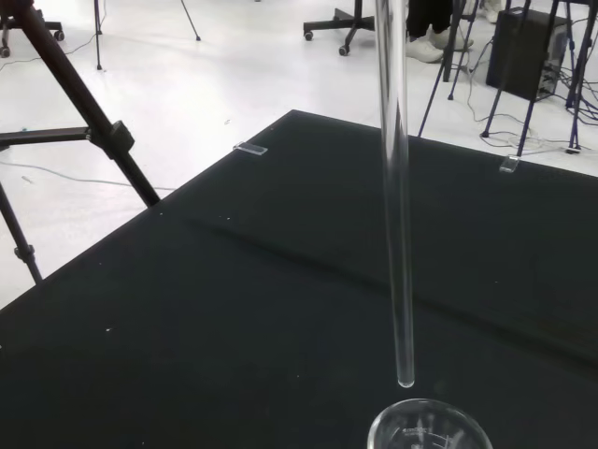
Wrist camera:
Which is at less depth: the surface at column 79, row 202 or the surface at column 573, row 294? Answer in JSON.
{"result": "surface at column 573, row 294"}

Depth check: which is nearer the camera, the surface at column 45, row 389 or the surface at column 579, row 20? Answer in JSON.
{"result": "surface at column 45, row 389"}

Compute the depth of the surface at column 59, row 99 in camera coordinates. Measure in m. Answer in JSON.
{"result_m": 2.74}

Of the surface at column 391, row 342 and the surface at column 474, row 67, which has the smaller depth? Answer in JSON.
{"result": "surface at column 391, row 342"}

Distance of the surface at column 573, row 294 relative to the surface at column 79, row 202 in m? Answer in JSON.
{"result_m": 1.79}

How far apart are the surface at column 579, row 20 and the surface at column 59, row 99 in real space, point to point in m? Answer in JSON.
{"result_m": 2.54}

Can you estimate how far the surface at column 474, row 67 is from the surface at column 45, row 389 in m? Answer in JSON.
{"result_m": 2.98}

